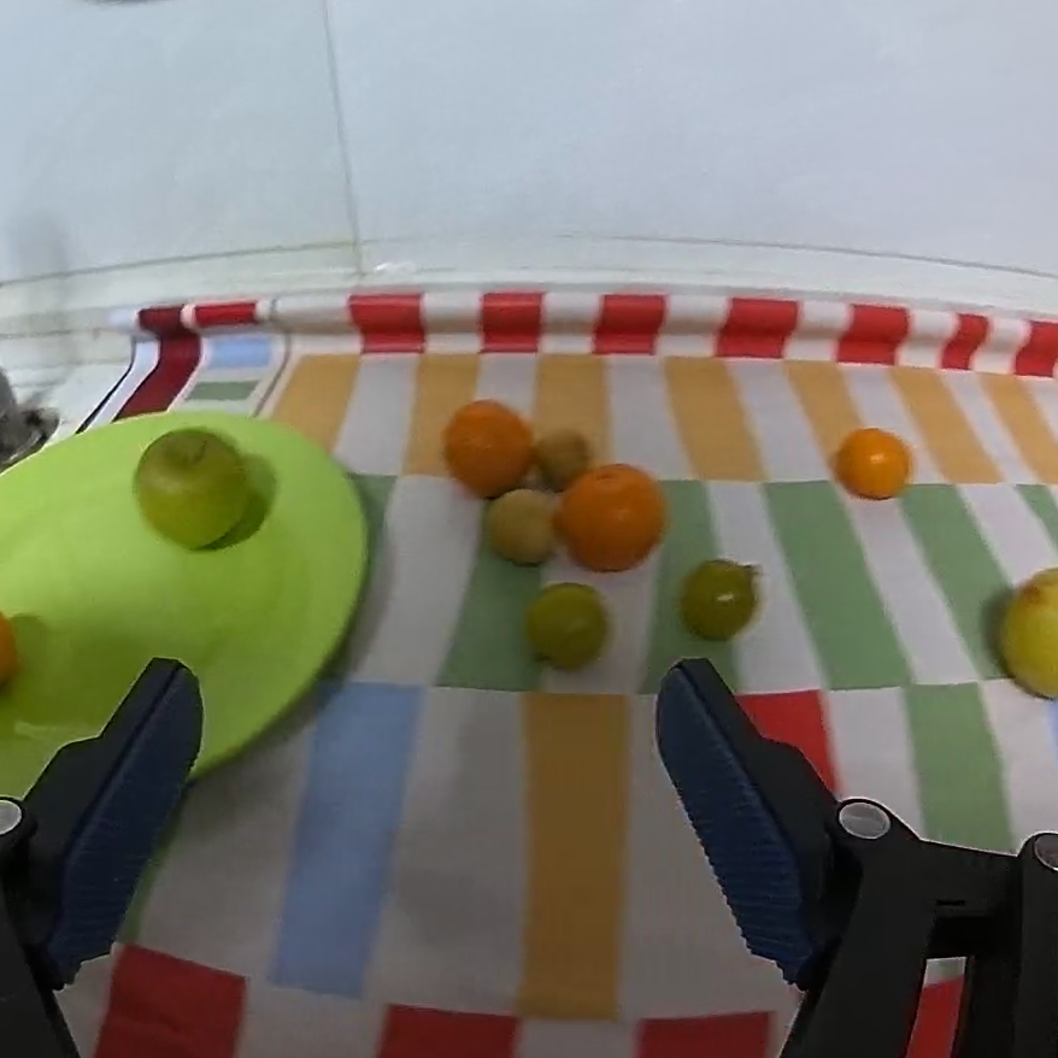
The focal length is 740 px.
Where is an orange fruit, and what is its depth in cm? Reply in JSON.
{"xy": [615, 506], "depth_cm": 27.0}
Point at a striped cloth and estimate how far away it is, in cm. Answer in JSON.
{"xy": [434, 947], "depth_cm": 17.5}
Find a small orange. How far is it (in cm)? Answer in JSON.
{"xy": [876, 463], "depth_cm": 28.9}
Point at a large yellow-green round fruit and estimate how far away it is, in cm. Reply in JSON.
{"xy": [1044, 615], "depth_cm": 19.0}
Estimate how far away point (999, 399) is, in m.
0.35
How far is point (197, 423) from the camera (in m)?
0.36
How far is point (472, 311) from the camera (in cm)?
40.1
